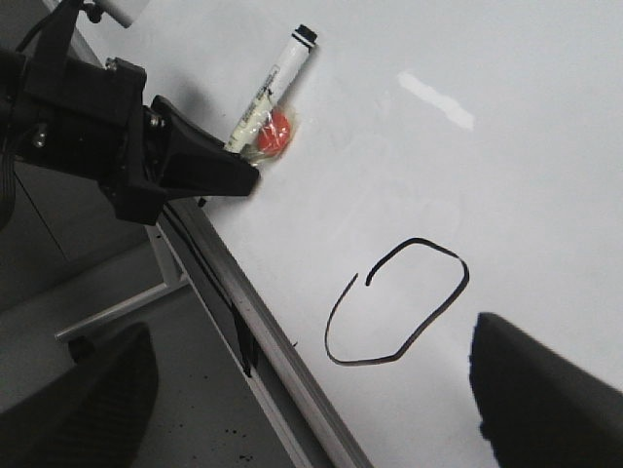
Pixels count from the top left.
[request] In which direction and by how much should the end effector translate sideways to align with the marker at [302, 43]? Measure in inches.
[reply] Left by 0.2in
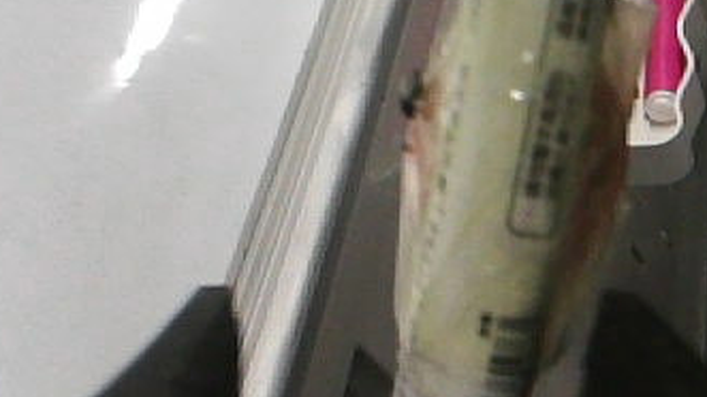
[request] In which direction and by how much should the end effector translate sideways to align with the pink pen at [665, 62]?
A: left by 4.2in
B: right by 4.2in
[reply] B: right by 4.2in
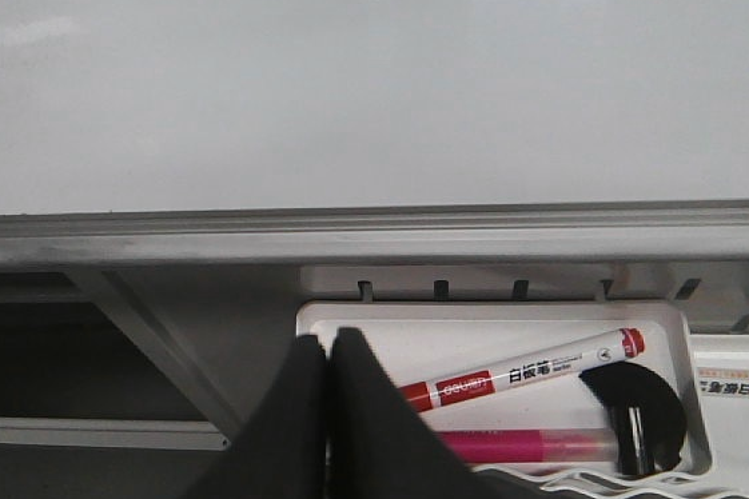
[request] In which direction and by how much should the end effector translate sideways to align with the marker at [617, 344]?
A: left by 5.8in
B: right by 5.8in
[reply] B: right by 5.8in
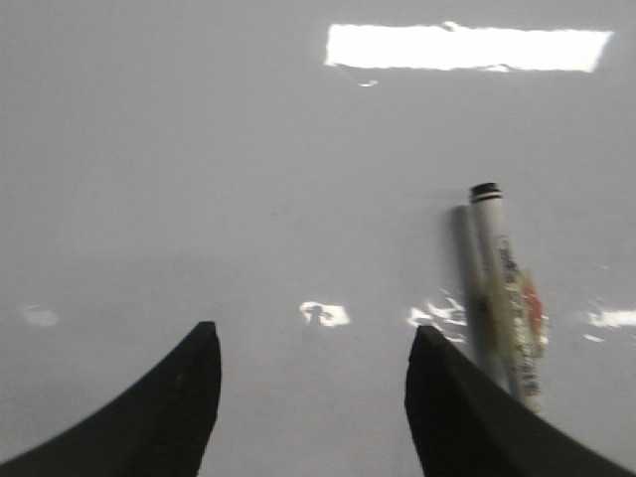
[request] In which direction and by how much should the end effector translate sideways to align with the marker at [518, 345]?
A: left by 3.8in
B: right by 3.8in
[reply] B: right by 3.8in
